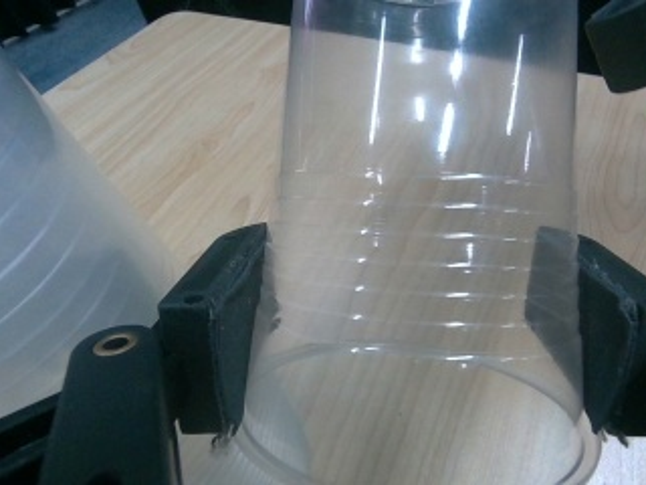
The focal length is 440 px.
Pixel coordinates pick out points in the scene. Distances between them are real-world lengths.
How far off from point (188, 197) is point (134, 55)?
22.7 centimetres

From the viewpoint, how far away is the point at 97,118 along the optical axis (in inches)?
14.92

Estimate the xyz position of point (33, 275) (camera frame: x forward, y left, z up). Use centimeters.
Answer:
(6.4, 4.0, -0.5)

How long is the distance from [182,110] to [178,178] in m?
0.087

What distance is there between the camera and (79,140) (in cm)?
36.2

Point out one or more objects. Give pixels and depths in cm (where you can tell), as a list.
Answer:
- clear cup [426,233]
- frosted cup [5,233]: 5.9 cm

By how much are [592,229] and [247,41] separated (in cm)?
35.8

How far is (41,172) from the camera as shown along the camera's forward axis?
0.211 feet

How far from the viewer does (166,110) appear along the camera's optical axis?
37.5cm

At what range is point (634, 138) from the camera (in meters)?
0.286

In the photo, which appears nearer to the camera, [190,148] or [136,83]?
[190,148]

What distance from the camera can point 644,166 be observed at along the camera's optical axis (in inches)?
10.57

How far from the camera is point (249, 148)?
0.329 m

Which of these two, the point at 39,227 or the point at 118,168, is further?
the point at 118,168

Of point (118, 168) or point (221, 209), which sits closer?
point (221, 209)

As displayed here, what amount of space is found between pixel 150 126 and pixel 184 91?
0.163ft

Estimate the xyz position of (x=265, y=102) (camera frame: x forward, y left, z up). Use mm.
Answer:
(366, 46, 115)

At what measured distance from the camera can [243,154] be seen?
325 millimetres
